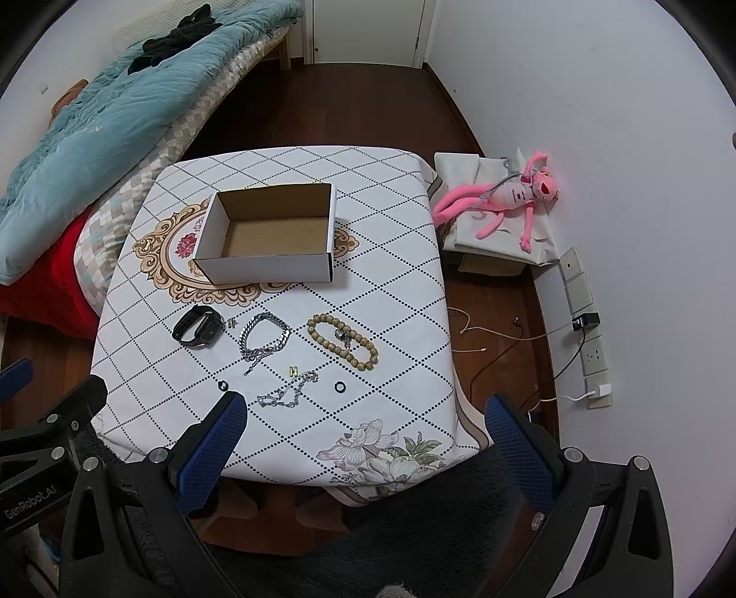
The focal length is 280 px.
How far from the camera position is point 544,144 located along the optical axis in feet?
2.083

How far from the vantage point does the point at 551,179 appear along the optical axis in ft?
2.002

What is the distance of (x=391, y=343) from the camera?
1.140 feet

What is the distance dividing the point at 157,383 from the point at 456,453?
1.322 ft

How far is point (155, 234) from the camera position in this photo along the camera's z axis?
0.385 m

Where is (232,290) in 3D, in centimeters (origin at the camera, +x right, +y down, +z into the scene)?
(-18.1, -3.0, 35.8)

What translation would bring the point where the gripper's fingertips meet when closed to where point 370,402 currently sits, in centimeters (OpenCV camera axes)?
(0.4, 6.8, 19.0)

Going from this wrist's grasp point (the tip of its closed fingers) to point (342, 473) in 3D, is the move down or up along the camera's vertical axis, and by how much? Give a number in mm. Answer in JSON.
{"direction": "down", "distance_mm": 146}

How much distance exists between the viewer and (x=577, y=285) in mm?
604

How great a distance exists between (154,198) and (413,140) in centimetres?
115.5

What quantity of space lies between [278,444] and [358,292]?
0.214 metres

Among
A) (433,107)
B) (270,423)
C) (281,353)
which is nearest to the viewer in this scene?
(270,423)

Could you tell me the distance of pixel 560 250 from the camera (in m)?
0.665

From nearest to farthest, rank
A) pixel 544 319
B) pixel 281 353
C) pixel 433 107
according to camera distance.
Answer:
pixel 281 353
pixel 544 319
pixel 433 107

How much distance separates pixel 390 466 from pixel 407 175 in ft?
1.485

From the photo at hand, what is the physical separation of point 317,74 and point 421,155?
1158 millimetres

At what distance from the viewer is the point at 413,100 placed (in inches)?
52.73

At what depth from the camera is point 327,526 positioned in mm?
459

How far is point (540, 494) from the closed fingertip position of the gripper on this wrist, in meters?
0.088

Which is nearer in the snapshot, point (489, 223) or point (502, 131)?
point (489, 223)

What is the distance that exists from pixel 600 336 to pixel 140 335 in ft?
3.043

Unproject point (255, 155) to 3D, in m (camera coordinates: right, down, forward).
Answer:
(-0.214, -0.306, 0.461)

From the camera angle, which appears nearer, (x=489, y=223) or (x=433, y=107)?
(x=489, y=223)

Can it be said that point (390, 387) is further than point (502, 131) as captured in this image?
No

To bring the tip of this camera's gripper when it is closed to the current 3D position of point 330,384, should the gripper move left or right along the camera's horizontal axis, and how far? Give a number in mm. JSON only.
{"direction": "left", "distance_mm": 42}

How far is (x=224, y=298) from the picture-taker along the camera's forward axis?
352 millimetres

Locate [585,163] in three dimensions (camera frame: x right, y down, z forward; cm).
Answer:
(56.6, -38.6, 48.9)
